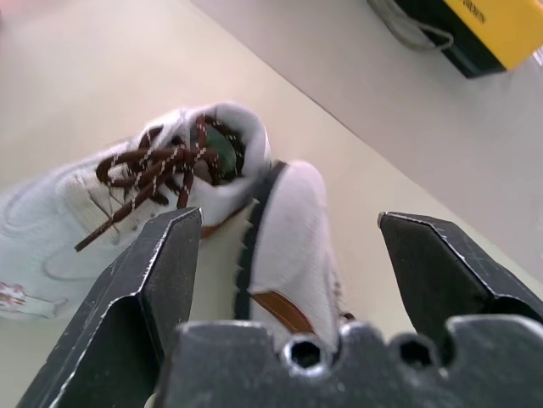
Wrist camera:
In camera coordinates, the surface at (295, 267) has a depth of 16.4 centimeters.
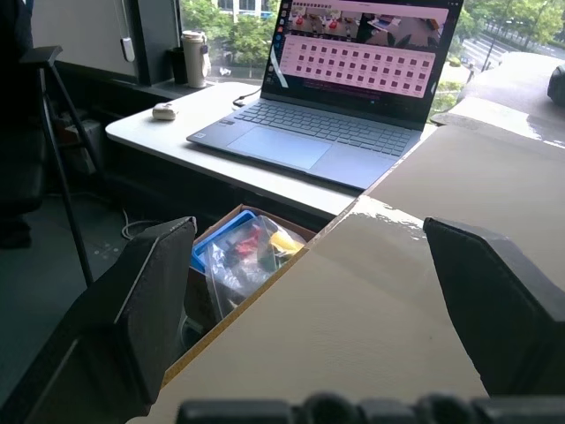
In camera coordinates, the surface at (396, 31) has a depth of 53.3 centimeters.
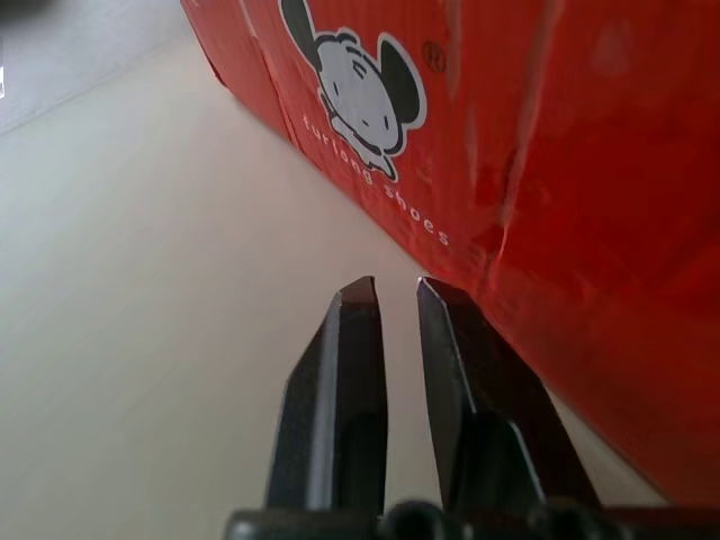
In camera coordinates, the surface at (619, 82) has a depth of 6.3 centimeters.
